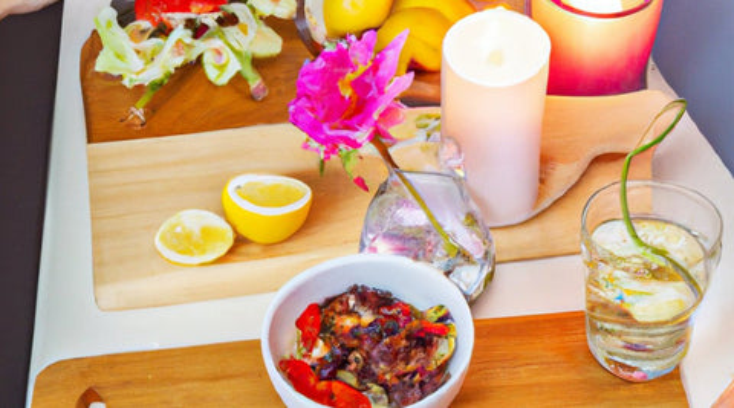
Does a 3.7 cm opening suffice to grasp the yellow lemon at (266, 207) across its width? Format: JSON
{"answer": false}
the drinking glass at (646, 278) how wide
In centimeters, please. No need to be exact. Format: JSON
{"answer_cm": 8}
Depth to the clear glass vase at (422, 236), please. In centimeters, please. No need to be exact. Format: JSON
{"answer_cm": 102}
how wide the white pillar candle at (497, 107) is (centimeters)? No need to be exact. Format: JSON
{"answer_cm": 7}
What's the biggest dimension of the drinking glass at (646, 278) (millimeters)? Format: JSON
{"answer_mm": 127}
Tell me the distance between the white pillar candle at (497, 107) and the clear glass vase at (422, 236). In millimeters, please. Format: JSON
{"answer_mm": 99}
